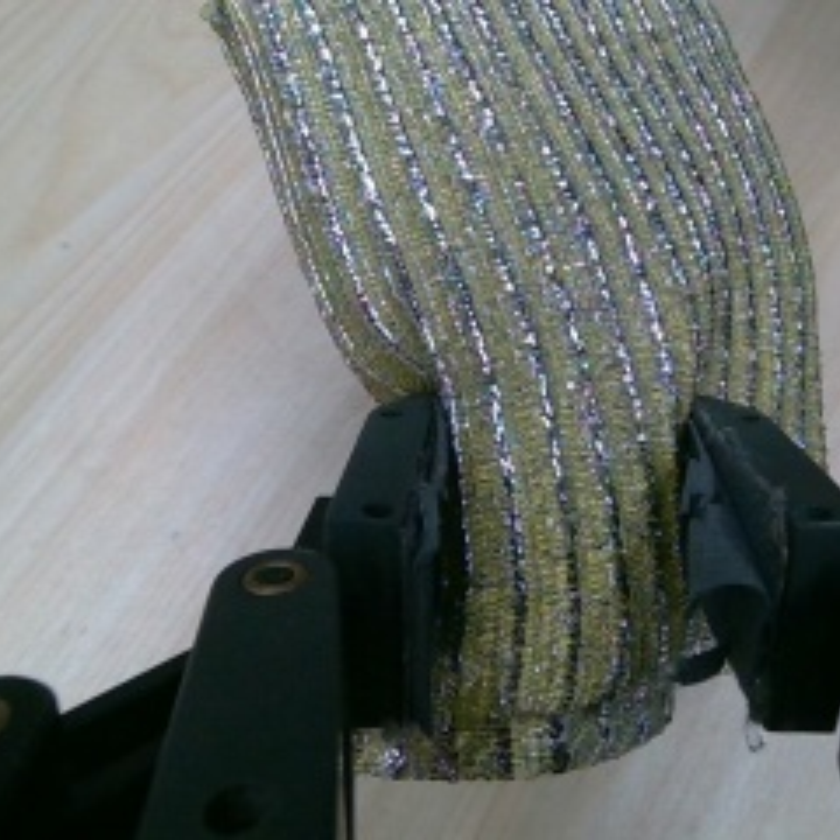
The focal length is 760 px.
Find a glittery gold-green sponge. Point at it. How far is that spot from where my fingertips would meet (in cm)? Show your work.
Where the fingertips would meet: at (562, 470), depth ≈ 11.4 cm
Glittery gold-green sponge: at (526, 159), depth ≈ 10.1 cm
Ahead = object depth - fingertip depth = 10.1 - 11.4 = -1.3 cm
Right of the fingertips ≈ -0.6 cm
Down from the fingertips ≈ -4.2 cm
Total distance = √(ahead² + right² + down²) = √((-1.3)² + (-0.6)² + (-4.2)²) = 4.4 cm
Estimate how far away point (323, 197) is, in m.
0.096
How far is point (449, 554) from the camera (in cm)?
9.3
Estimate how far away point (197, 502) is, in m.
0.165
